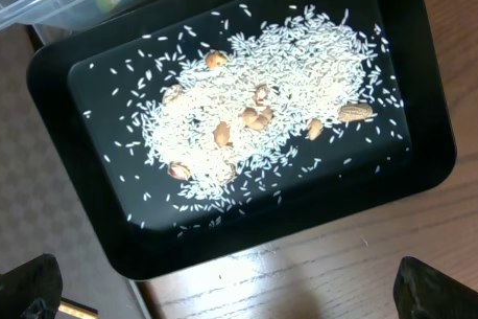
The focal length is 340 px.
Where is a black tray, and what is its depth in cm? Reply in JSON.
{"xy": [401, 164], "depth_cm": 28.4}
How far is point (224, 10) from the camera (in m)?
0.26
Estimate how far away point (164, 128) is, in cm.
27.9
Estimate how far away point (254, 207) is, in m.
0.29
